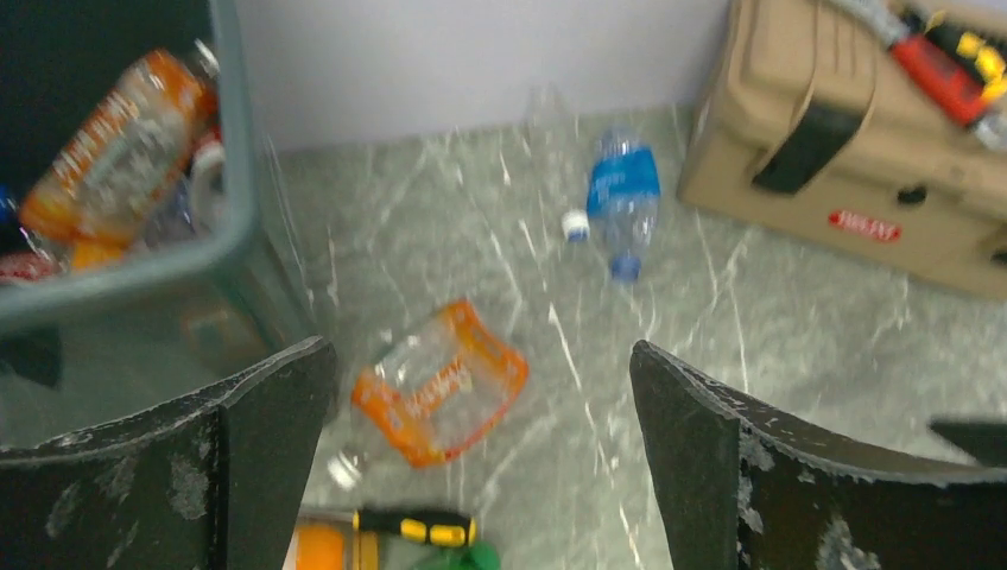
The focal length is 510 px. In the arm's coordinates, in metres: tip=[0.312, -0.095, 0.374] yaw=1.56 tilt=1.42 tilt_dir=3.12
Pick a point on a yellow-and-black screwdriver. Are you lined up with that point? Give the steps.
Yellow-and-black screwdriver: at (438, 527)
Going straight down, the gripper lands at: (454, 511)
Offset right in the picture ≈ -0.013 m
Offset up in the picture ≈ -0.016 m
Picture right, in the arm's axes = (cos(yaw), sin(yaw)) = (cos(1.56), sin(1.56)) = (0.011, 1.000)
Picture up, in the arm's axes = (-sin(yaw), cos(yaw)) = (-1.000, 0.011)
Move = offset right × picture right + offset up × picture up = -0.013 × (0.011, 1.000) + (-0.016) × (-1.000, 0.011) = (0.016, -0.013) m
Goal = tip + move = (0.312, -0.095) + (0.016, -0.013) = (0.328, -0.108) m
Length of the move = √(0.016² + (-0.013)²) = 0.021 m
Lined up (within 0.02 m)? 0.021 ≥ 0.02, so no
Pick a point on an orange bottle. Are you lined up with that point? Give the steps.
Orange bottle: at (113, 172)
Going straight down, the gripper lands at: (454, 511)
Offset right in the picture ≈ -0.265 m
Offset up in the picture ≈ 0.196 m
Picture right, in the arm's axes = (cos(yaw), sin(yaw)) = (cos(1.56), sin(1.56)) = (0.011, 1.000)
Picture up, in the arm's axes = (-sin(yaw), cos(yaw)) = (-1.000, 0.011)
Move = offset right × picture right + offset up × picture up = -0.265 × (0.011, 1.000) + 0.196 × (-1.000, 0.011) = (-0.199, -0.263) m
Goal = tip + move = (0.312, -0.095) + (-0.199, -0.263) = (0.113, -0.358) m
Length of the move = √((-0.199)² + (-0.263)²) = 0.330 m
Lined up (within 0.02 m)? 0.330 ≥ 0.02, so no
